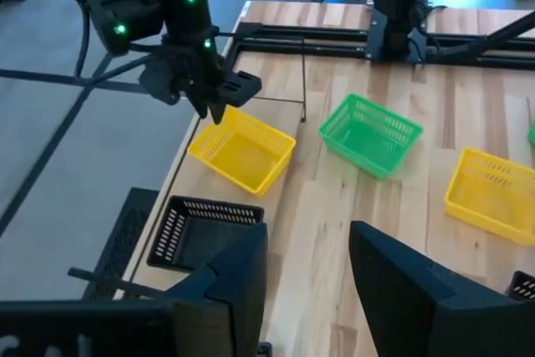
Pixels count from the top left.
**In a right-to-left scan of the image, is the green basket seen at (371, 136) met before or after the midpoint?**
Before.

**If the image is split into two equal columns numbered 0 and 1 from the left, which holds the yellow basket seen at (506, 197), column 1 or column 0?**
Column 1.

